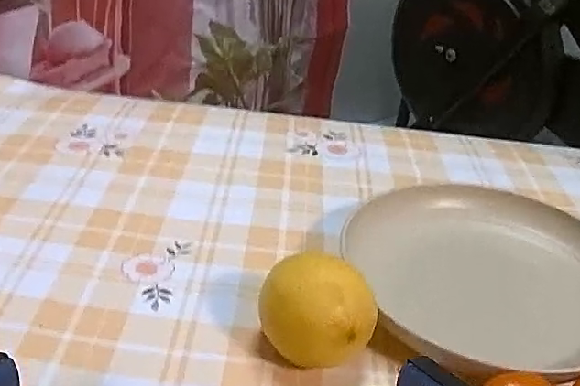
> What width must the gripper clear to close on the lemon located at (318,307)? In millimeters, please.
Around 54 millimeters across.
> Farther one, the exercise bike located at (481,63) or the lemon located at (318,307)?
That would be the exercise bike.
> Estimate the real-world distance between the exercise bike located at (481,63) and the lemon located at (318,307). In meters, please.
Around 1.323 meters.
